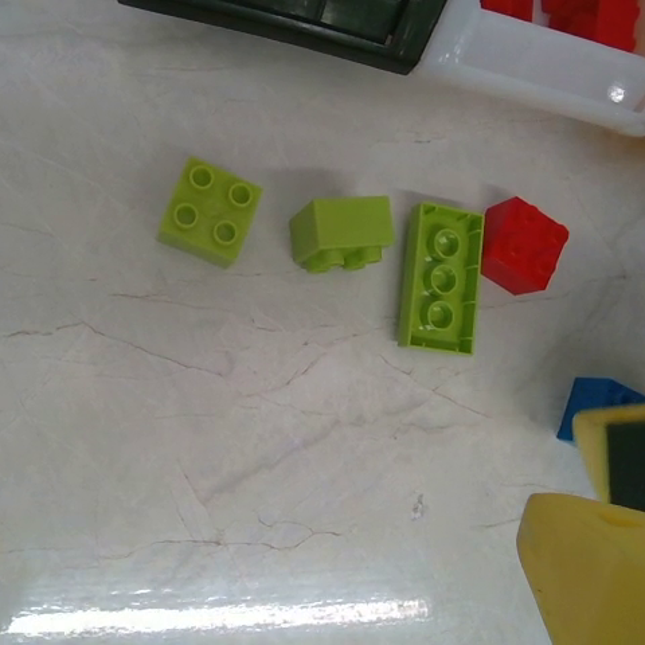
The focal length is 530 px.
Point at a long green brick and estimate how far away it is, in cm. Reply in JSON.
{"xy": [442, 276], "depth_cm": 23.3}
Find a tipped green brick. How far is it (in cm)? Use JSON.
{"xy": [341, 233], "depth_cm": 19.9}
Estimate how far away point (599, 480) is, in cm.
20.3
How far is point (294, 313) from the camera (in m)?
0.23
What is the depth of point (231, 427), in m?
0.22
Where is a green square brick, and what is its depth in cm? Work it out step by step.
Location: (211, 210)
Opposite edges: (193, 252), (227, 171)
Apparent size = √((227 - 193)² + (252 - 171)²) = 88 px
Actual size ≈ 3.4 cm
Distance from the camera = focal length × actual size / apparent size = 530 × 3.4 / 88 = 20.5 cm
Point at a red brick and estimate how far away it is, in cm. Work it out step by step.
Location: (526, 245)
Opposite edges: (499, 284), (536, 208)
Apparent size = √((536 - 499)² + (284 - 208)²) = 85 px
Actual size ≈ 3.7 cm
Distance from the camera = focal length × actual size / apparent size = 530 × 3.7 / 85 = 23.1 cm
